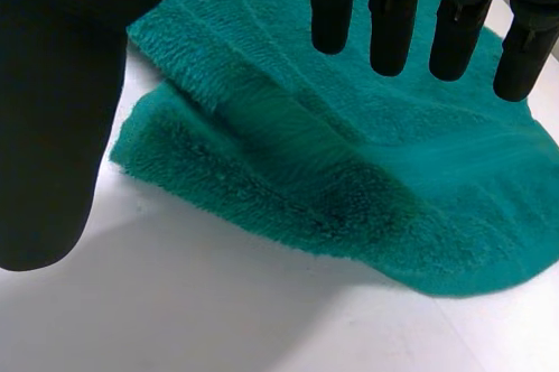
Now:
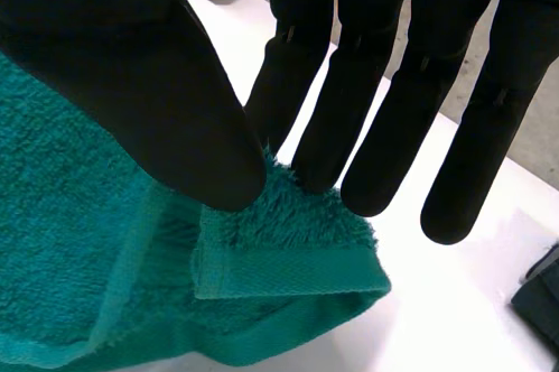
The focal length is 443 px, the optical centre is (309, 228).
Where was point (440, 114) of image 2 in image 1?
out of view
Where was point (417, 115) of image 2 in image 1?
out of view
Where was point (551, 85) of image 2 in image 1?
out of view
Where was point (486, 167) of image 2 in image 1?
moved
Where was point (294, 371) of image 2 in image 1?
hidden
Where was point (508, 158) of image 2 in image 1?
out of view
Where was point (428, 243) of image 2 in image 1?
hidden
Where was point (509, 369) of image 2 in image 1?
out of view
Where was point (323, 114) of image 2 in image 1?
out of view
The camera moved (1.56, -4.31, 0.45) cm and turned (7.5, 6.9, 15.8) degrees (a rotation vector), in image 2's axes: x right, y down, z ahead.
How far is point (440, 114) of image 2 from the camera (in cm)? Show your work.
Same point in image 1: out of view, so can't triangulate
Depth by eye ≈ 65.6 cm
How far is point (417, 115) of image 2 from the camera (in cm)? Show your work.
Same point in image 1: out of view, so can't triangulate
Depth by eye ≈ 12.9 cm
